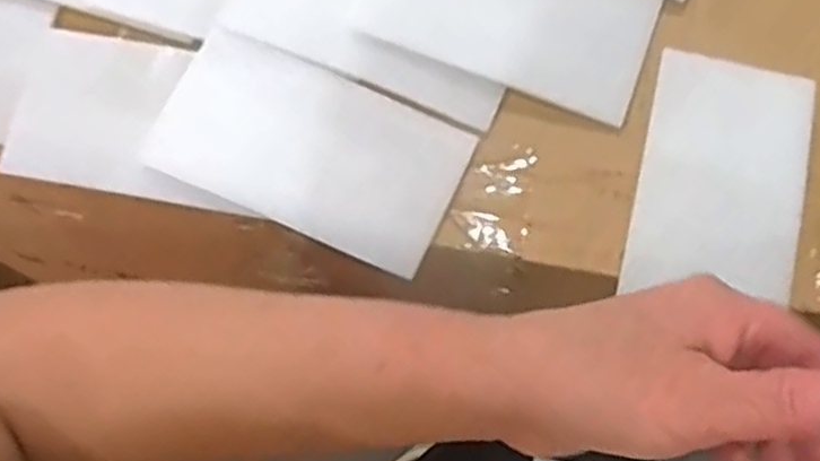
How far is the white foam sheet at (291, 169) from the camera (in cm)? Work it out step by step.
Endpoints: (175, 85), (448, 207)
True size ~ 14.5 cm
Apparent size = sqrt((448 - 175)**2 + (207 - 85)**2) = 299 px
Focal length ~ 830 px
Depth = focal length * true size / apparent size = 830 * 14.5 / 299 = 40.3 cm
